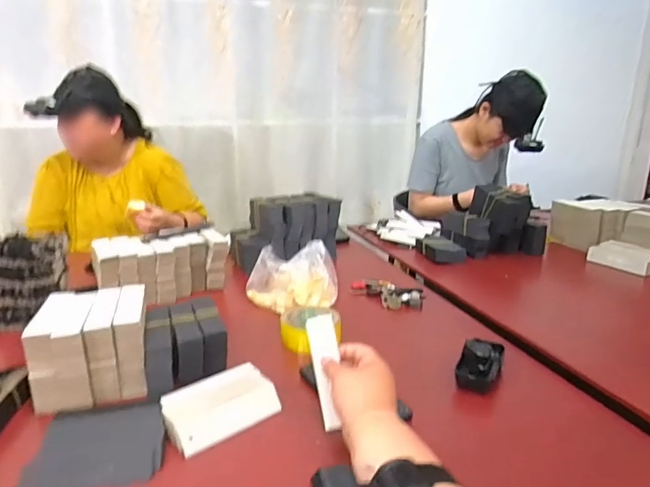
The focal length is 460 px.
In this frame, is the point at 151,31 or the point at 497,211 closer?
the point at 497,211

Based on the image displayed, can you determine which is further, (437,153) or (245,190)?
(245,190)

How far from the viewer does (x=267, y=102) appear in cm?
188.8

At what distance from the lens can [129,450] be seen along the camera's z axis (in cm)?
48.6

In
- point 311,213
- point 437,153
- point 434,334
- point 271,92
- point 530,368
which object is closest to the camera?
point 530,368

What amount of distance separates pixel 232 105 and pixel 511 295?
130.4 cm

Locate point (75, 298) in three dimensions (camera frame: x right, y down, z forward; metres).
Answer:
(-0.357, 0.079, 0.655)

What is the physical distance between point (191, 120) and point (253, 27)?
1.420 ft

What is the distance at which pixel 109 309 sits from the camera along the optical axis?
622mm

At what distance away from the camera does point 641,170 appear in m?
2.374

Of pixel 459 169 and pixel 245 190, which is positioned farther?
pixel 245 190

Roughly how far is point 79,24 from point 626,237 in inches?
71.26

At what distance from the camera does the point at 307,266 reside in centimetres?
84.1

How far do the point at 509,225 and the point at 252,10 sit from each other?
4.283 feet

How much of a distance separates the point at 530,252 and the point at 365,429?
2.724ft

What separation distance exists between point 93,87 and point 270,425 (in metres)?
1.212

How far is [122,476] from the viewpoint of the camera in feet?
1.564

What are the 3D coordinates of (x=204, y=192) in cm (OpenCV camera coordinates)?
(-50.9, -21.7, 193.7)

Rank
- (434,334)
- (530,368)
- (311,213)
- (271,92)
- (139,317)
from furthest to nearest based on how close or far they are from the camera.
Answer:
(271,92)
(311,213)
(434,334)
(530,368)
(139,317)

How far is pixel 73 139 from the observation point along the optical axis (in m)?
1.311

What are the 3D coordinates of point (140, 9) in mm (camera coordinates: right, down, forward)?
(-646, -819, 1603)

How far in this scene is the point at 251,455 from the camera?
1.656 ft

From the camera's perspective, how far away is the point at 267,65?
1847 millimetres
